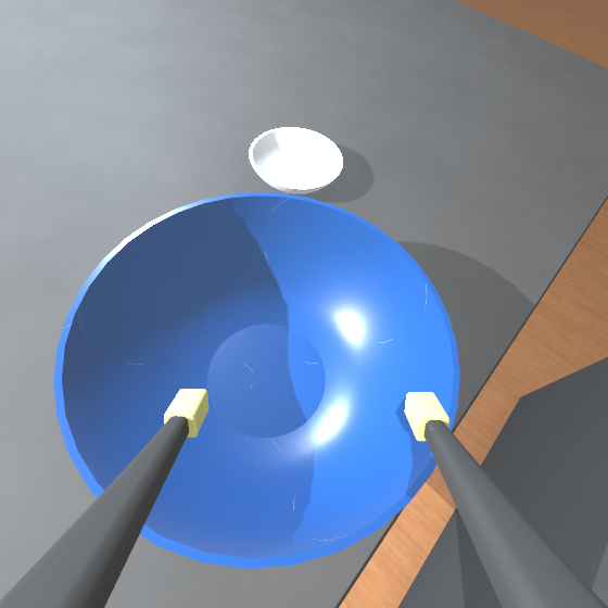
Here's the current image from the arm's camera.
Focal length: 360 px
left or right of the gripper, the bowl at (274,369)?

Left.

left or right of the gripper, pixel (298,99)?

Left.

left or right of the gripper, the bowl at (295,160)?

Left.

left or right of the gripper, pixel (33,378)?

Left.

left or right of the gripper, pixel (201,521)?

Left.

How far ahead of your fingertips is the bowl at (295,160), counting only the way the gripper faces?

Roughly 25.1 cm.

